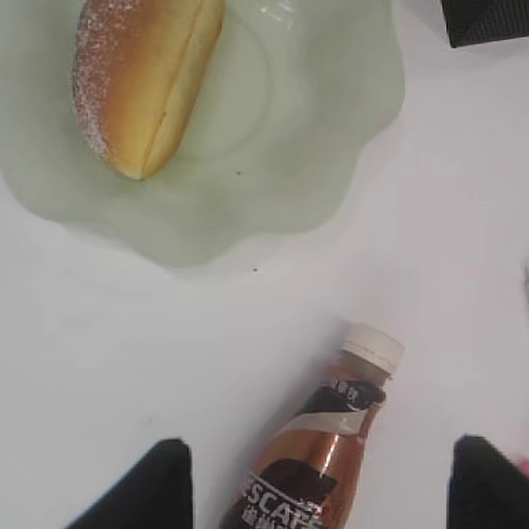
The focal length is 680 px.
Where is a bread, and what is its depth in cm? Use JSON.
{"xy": [145, 51], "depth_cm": 32.1}
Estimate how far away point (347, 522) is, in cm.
38.9
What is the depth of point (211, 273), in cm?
38.1
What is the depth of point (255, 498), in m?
0.336
